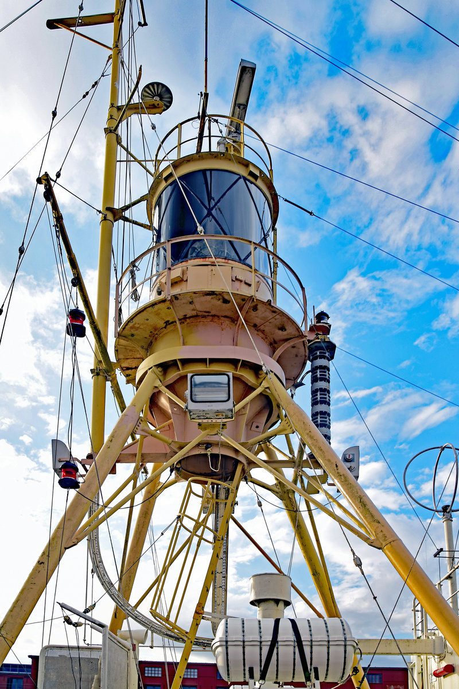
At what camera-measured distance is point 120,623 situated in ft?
38.8

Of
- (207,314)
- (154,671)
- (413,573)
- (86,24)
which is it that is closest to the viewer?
(413,573)

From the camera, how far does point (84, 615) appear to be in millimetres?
8438

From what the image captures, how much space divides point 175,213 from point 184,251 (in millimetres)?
1064

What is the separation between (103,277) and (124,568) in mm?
5919

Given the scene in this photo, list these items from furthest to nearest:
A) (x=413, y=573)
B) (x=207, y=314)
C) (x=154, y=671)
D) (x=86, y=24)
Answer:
(x=154, y=671) → (x=86, y=24) → (x=207, y=314) → (x=413, y=573)

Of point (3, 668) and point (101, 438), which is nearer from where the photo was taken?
point (101, 438)

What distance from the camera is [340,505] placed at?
9461mm

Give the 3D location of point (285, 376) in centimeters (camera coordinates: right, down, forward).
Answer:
(109, 63, 1326)

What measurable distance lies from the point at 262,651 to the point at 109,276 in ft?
30.2

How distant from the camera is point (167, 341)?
11.7m

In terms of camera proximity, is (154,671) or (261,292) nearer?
(261,292)

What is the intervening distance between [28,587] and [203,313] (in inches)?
199

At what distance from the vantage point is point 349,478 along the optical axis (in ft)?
31.2

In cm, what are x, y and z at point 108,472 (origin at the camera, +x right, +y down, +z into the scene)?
(-177, 186, 993)

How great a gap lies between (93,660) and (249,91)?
13213 mm

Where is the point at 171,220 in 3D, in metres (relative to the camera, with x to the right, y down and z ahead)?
(-1.12, -2.38, 13.07)

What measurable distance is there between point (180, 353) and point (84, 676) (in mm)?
4914

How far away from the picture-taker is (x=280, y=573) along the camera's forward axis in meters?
9.18

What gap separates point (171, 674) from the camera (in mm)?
23406

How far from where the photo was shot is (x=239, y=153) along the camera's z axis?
552 inches

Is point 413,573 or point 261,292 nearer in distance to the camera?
point 413,573

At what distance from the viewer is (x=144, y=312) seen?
11.5 m
